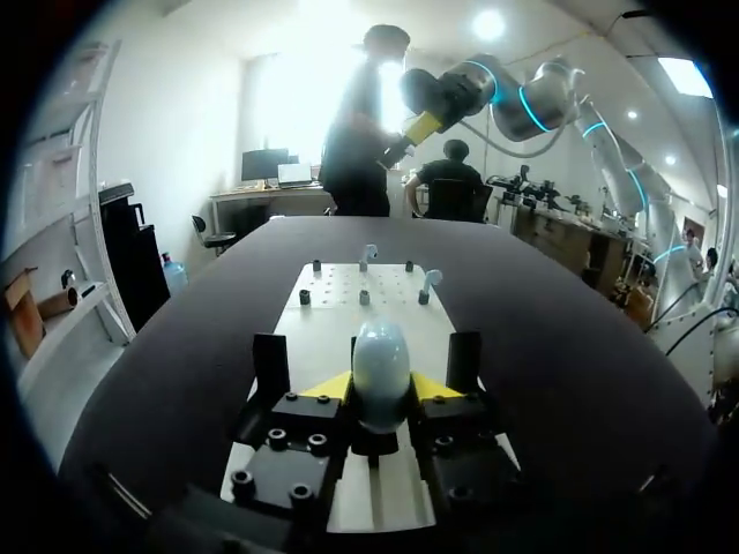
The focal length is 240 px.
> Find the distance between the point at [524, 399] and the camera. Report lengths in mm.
139 millimetres
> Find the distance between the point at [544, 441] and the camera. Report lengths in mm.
104 millimetres
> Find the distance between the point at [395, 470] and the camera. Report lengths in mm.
96 millimetres
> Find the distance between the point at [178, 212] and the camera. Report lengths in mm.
1490 millimetres
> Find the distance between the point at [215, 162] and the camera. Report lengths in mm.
1852 millimetres
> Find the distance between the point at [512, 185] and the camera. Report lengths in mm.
1818 millimetres
